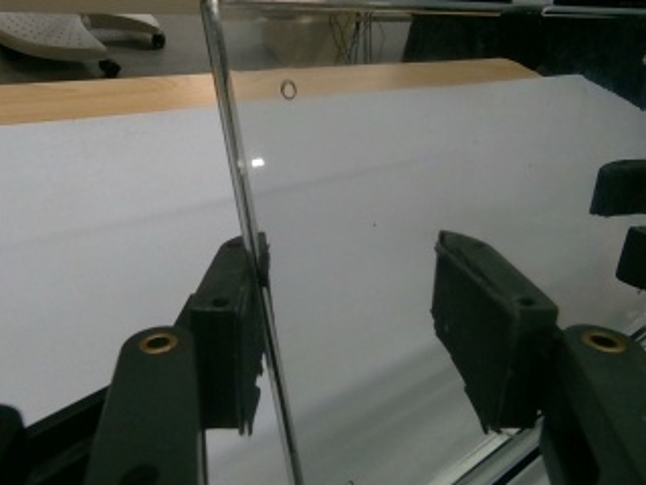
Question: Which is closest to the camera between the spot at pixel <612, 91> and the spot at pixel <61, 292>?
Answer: The spot at pixel <612, 91>.

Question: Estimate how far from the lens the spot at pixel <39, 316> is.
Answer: 7.0in.

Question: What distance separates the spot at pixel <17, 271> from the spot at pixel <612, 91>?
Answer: 9.9in.

